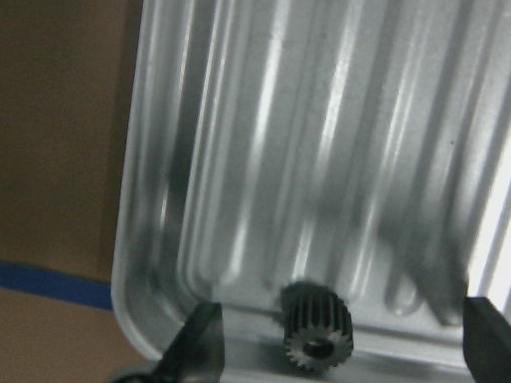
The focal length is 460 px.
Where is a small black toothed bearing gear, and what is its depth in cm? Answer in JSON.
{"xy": [318, 326], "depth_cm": 13.9}
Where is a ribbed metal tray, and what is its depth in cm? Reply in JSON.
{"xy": [378, 98], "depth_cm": 13.7}
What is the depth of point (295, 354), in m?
0.142
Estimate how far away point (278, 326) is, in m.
0.153
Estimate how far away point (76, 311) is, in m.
0.153
